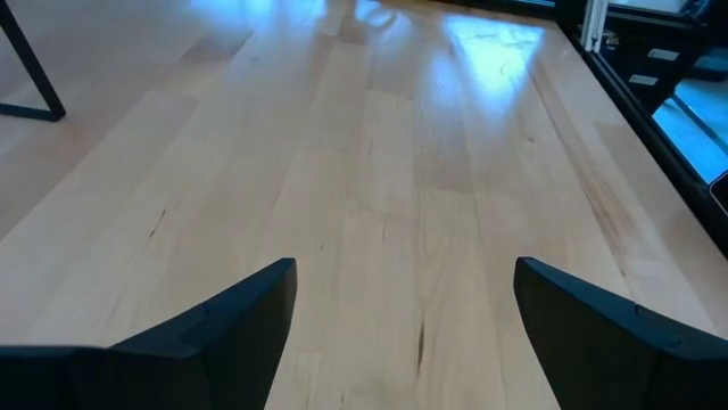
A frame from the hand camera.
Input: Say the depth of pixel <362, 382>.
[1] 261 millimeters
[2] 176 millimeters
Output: [2] 176 millimeters
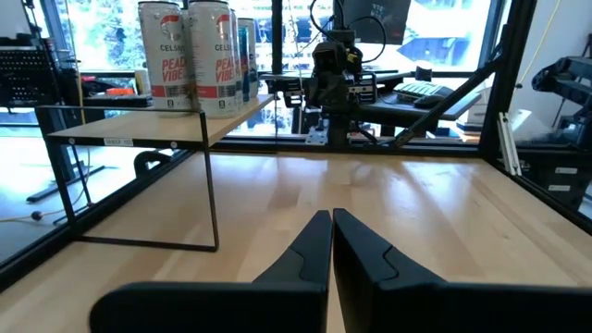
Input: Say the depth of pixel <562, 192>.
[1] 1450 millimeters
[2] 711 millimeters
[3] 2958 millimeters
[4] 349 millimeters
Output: [2] 711 millimeters
